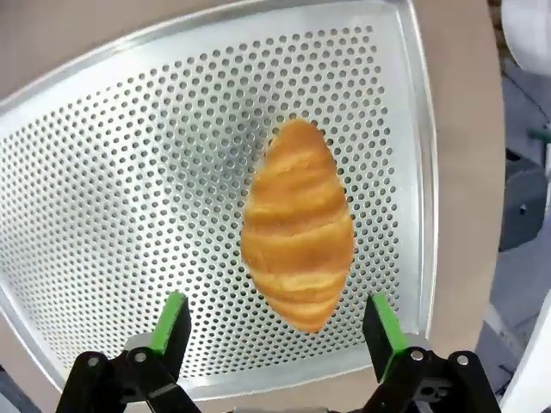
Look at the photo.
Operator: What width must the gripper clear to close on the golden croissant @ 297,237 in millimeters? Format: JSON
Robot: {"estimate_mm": 63}
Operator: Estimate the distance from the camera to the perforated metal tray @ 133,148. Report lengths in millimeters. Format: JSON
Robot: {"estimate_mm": 185}
